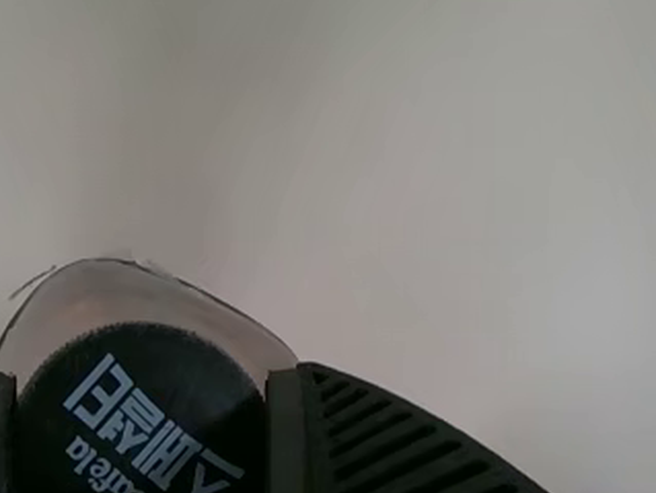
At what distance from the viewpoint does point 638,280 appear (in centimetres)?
36.3

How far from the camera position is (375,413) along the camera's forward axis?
113 millimetres

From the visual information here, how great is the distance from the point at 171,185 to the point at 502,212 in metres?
0.141

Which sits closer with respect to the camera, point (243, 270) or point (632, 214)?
point (243, 270)

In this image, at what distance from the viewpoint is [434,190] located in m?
0.357

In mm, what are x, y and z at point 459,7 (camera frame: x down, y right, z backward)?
(-107, 58, -385)

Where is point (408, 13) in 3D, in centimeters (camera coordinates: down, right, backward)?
(-10.4, 3.4, -38.0)

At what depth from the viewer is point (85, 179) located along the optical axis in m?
0.329

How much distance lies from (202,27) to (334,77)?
0.062m

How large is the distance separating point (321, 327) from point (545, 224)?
0.108m

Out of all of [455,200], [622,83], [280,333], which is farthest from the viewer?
[622,83]

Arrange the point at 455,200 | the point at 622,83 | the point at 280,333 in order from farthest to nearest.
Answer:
the point at 622,83, the point at 455,200, the point at 280,333

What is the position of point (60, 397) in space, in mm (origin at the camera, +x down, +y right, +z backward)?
(22, -39, -113)

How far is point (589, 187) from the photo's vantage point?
0.371m

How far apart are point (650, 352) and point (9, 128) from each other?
0.285 metres

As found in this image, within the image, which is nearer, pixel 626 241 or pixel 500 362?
pixel 500 362

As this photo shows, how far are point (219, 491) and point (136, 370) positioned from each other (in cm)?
2.2

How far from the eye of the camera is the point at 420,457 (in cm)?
10.2

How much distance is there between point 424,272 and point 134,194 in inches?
4.94

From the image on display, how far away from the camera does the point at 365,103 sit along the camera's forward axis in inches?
14.29

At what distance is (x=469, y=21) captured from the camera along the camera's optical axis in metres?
0.384

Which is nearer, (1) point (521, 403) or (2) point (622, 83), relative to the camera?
(1) point (521, 403)

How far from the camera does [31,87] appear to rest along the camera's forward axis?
33.7 centimetres
